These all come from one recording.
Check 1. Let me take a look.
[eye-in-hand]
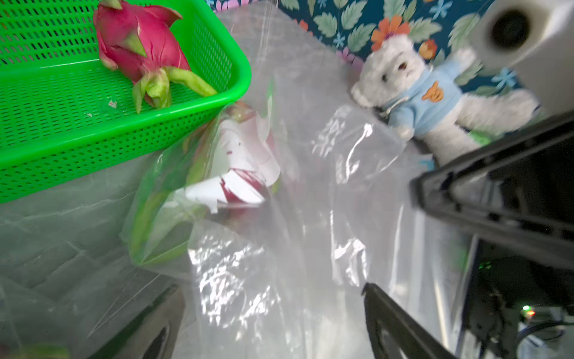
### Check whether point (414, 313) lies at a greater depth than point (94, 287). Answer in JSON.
{"answer": true}

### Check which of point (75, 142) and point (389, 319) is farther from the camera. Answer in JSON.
{"answer": "point (75, 142)"}

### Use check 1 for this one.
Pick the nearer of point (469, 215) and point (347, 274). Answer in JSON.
{"answer": "point (469, 215)"}

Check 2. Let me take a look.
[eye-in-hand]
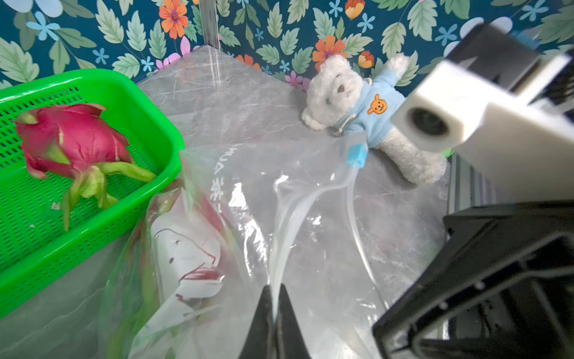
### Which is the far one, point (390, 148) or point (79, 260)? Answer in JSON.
{"answer": "point (390, 148)"}

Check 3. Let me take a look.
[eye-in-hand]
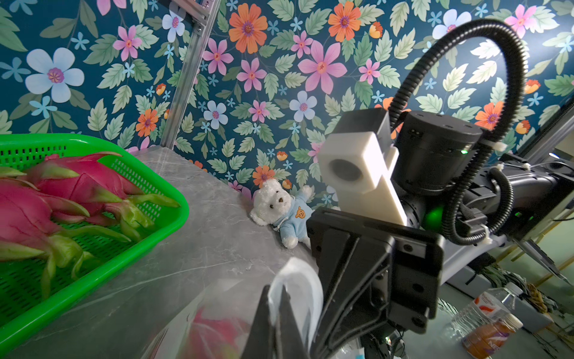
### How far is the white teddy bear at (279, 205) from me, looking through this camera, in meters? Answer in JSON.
{"answer_m": 0.602}

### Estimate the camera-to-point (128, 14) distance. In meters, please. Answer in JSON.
{"answer_m": 0.401}

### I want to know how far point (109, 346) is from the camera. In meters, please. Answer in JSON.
{"answer_m": 0.252}

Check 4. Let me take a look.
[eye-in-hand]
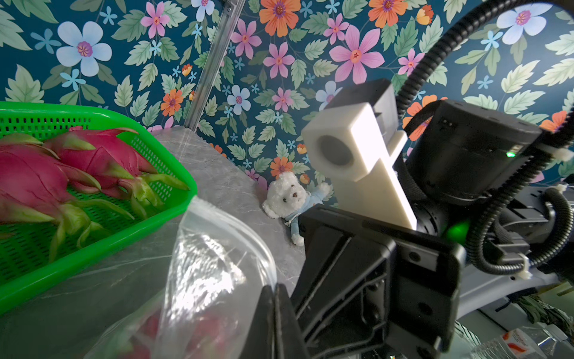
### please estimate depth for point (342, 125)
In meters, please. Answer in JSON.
{"answer_m": 0.085}

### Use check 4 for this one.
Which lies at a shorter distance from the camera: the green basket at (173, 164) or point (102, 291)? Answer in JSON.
{"answer": "point (102, 291)"}

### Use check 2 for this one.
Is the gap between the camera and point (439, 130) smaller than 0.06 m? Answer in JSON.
{"answer": false}

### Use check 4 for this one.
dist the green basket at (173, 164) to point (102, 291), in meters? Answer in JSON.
{"answer_m": 0.211}

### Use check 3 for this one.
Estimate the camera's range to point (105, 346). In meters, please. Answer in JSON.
{"answer_m": 0.250}

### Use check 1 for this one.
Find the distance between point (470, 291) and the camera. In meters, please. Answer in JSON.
{"answer_m": 0.310}

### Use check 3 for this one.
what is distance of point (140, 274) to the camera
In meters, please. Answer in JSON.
{"answer_m": 0.338}

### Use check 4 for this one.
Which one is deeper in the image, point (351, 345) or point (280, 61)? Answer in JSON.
{"answer": "point (280, 61)"}

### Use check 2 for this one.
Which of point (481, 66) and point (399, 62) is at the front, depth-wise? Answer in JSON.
{"answer": "point (481, 66)"}

